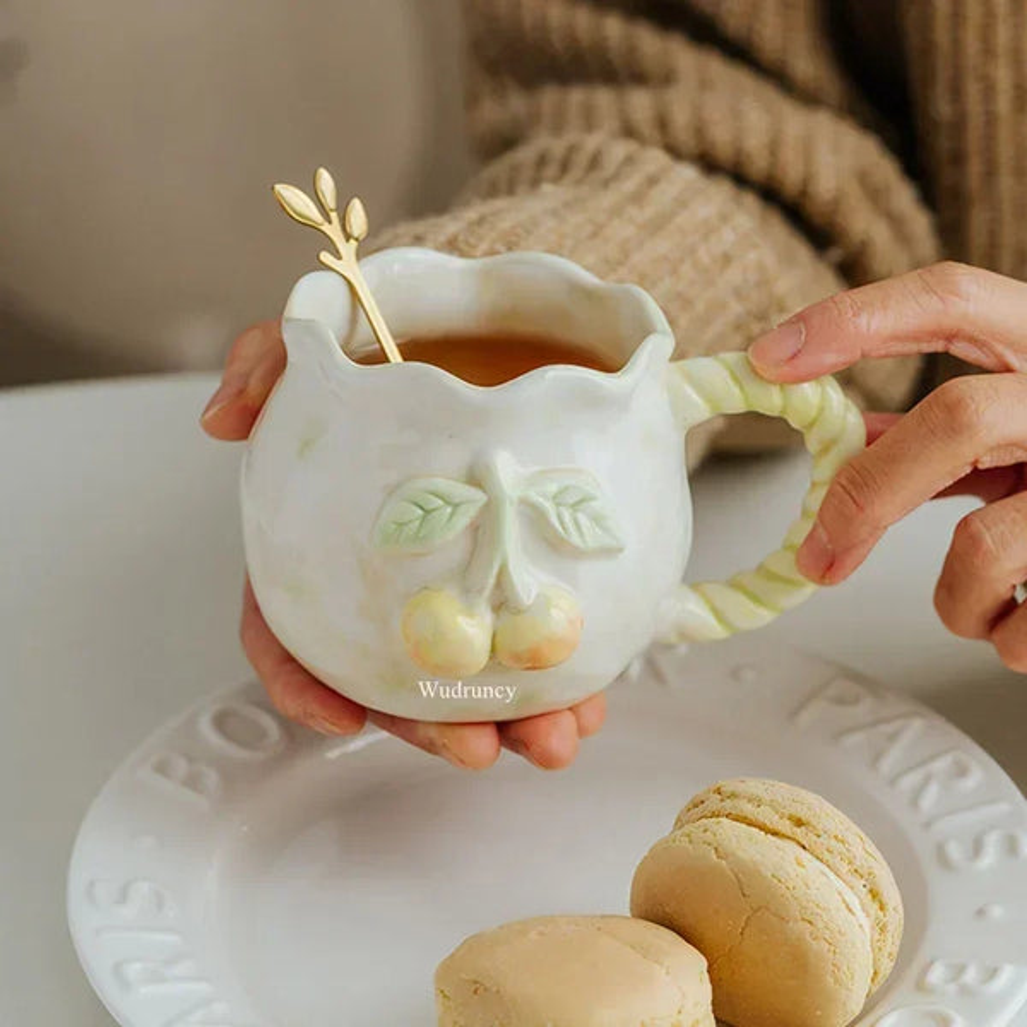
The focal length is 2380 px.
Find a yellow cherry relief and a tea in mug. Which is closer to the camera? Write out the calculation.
Yellow cherry relief: at (447, 634), depth ≈ 49.2 cm
Tea in mug: at (490, 355), depth ≈ 55.8 cm
Comparison: 49.2 < 55.8
Closer: yellow cherry relief
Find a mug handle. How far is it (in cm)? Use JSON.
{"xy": [827, 452], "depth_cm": 54.5}
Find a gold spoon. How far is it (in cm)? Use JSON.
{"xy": [341, 242], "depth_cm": 53.6}
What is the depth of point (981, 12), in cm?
74.0
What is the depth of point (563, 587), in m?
0.504
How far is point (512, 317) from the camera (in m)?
0.561
